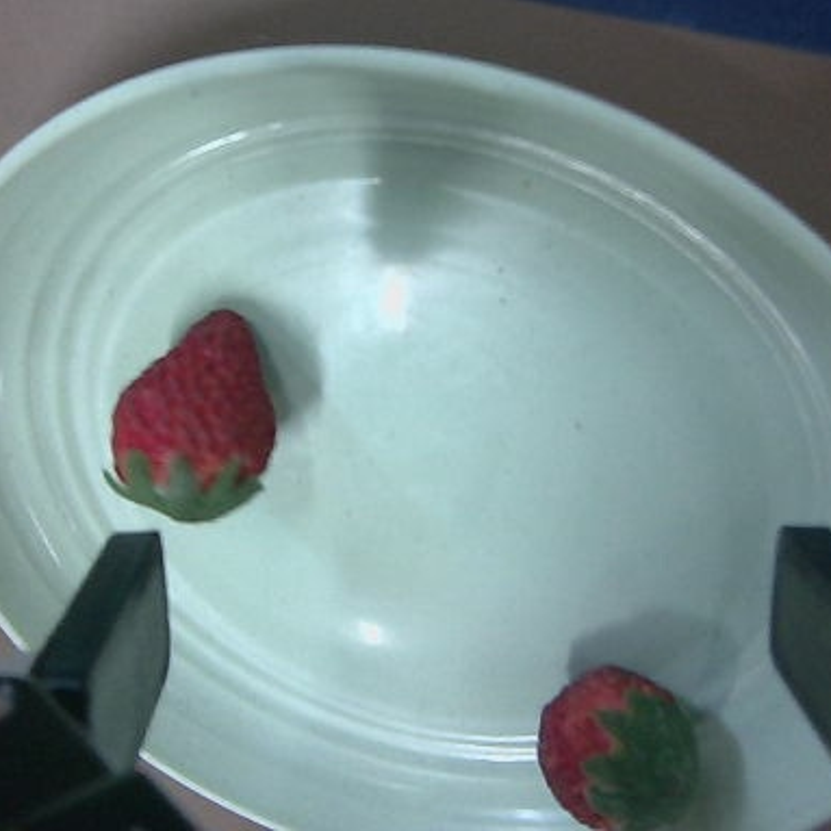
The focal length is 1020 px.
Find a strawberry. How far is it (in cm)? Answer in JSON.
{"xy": [192, 419], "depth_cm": 17.9}
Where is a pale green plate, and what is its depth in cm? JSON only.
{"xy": [567, 365], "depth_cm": 18.0}
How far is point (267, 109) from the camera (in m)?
0.156
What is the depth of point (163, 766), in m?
0.242
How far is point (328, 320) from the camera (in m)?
0.188
